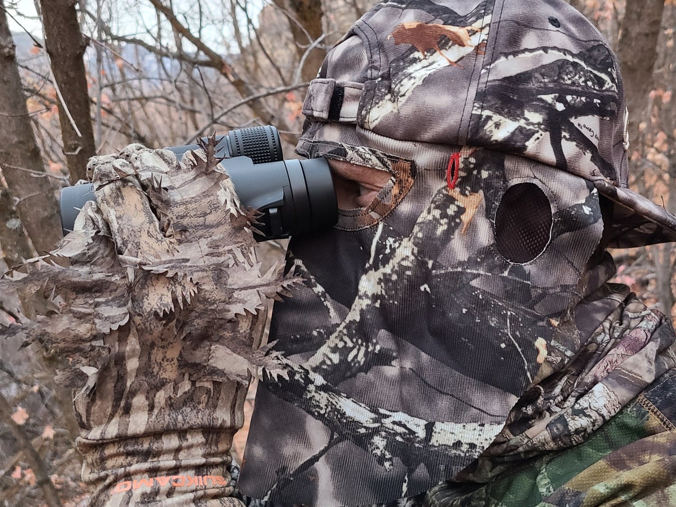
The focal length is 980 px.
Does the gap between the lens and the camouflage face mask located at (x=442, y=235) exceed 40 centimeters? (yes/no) Yes.
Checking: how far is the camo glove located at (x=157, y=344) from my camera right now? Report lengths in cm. 61.4 centimeters.
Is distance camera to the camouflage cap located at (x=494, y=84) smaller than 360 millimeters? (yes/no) No.
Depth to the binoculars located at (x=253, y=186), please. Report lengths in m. 0.672 meters.
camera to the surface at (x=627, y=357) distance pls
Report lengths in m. 0.660 meters.
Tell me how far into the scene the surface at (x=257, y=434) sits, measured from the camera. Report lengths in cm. 68.9 centimeters.
